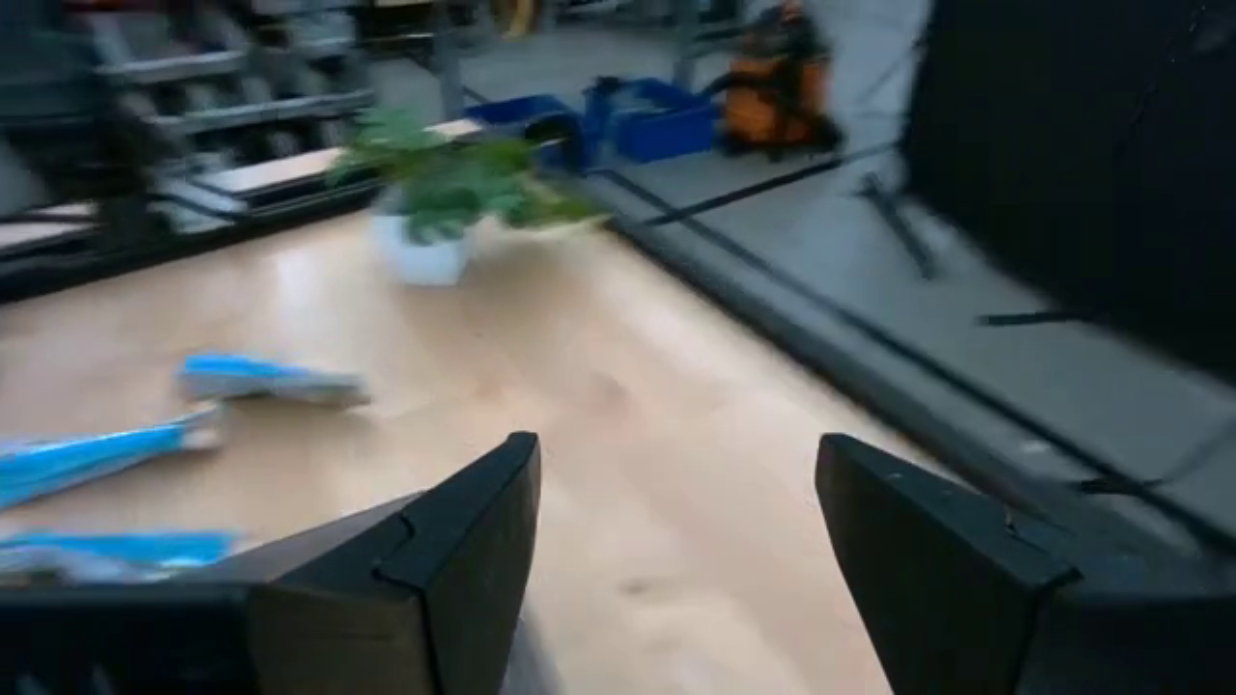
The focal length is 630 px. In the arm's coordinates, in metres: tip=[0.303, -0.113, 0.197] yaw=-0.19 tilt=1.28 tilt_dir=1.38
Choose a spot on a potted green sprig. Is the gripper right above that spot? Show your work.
Potted green sprig: at (456, 182)
Spot straight below the gripper: below the image
Error right in the image ≈ -0.124 m
Error up in the image ≈ 0.336 m
Image right, in the arm's axes = (cos(yaw), sin(yaw)) = (cos(-0.19), sin(-0.19)) = (0.982, -0.189)
Image up, in the arm's axes = (-sin(yaw), cos(yaw)) = (0.189, 0.982)
Move = error right × image right + error up × image up = -0.124 × (0.982, -0.189) + 0.336 × (0.189, 0.982) = (-0.058, 0.353) m
Target = tip + move = (0.303, -0.113) + (-0.058, 0.353) = (0.245, 0.240) m
Distance to move = √((-0.058)² + 0.353²) = 0.358 m
Lined up (within 0.02 m)? 0.358 ≥ 0.02, so no
